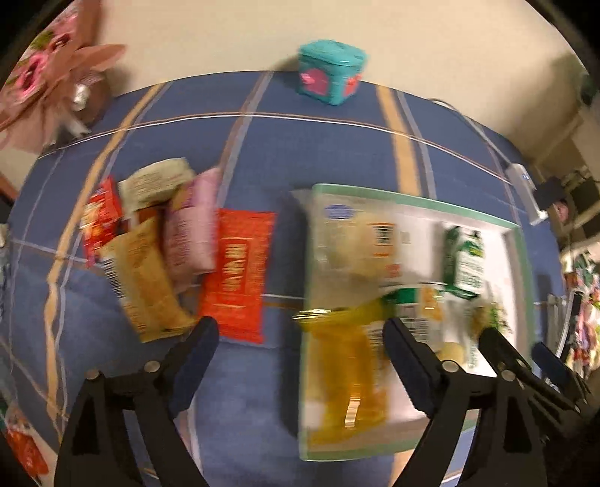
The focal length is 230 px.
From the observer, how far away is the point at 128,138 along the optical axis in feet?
0.794

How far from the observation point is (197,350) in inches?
3.20

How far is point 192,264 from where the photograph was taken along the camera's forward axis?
0.502 feet

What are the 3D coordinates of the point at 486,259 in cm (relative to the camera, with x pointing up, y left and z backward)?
(-0.3, -22.8, -21.2)

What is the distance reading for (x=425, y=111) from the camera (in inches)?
11.76

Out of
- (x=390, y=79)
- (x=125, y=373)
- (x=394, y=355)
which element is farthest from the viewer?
(x=390, y=79)

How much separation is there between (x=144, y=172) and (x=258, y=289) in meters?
0.173

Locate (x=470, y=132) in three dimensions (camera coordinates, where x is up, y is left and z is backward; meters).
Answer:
(0.237, -0.326, -0.300)

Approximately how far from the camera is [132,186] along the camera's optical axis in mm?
183

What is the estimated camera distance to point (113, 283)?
0.429 ft

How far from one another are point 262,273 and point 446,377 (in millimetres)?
152

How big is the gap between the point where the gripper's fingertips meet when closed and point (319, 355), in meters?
0.035

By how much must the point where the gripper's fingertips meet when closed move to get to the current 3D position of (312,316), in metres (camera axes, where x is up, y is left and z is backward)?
(-0.005, -0.009, -0.020)

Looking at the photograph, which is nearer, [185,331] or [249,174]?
[185,331]

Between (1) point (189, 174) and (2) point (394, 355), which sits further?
(1) point (189, 174)

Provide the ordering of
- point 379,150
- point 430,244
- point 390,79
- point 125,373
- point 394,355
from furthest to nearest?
point 390,79
point 379,150
point 430,244
point 125,373
point 394,355

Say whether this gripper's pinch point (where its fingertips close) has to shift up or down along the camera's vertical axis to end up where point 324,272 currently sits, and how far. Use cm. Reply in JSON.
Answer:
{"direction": "up", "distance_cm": 2.4}

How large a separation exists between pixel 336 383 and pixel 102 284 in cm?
24.1

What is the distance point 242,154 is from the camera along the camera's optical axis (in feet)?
0.760

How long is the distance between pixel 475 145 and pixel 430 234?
26.0 cm

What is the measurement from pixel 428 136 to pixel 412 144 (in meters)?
0.048

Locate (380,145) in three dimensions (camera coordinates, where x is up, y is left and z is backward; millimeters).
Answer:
(139, -102, -250)

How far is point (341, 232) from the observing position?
6.04 inches

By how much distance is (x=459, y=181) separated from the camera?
0.247m

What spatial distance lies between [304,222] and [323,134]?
0.412 ft

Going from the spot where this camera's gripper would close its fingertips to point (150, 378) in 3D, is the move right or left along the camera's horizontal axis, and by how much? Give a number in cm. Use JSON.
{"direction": "left", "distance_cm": 5.1}

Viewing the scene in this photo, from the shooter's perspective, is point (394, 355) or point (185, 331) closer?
point (394, 355)
